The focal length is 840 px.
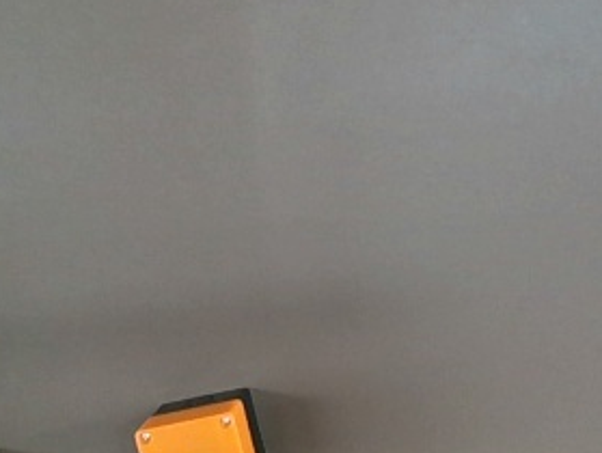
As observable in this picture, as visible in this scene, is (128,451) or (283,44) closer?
(283,44)

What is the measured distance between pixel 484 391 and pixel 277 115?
0.259 m

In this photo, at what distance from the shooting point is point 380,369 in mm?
632

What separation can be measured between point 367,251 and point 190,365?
6.41 inches

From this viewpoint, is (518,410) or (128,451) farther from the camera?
(128,451)

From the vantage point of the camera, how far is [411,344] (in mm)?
626

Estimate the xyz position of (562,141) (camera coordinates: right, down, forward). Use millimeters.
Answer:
(190, -62, 593)

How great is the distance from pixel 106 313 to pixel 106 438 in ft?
0.329

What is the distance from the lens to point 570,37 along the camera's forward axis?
584 mm

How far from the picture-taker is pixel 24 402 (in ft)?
2.209

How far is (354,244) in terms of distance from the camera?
62.3cm

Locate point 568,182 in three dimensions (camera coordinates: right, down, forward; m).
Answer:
(0.196, -0.033, 0.596)

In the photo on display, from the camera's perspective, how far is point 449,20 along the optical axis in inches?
23.40

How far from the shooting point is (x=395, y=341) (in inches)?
24.71

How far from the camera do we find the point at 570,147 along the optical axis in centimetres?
59.2

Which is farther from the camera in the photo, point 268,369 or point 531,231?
point 268,369

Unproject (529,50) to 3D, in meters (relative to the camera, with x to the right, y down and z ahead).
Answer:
(0.164, -0.126, 0.589)

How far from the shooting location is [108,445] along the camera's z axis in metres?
0.668

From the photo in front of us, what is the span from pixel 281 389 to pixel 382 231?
0.145m

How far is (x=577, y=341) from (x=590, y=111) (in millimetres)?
172

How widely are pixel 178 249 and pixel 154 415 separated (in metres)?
0.128
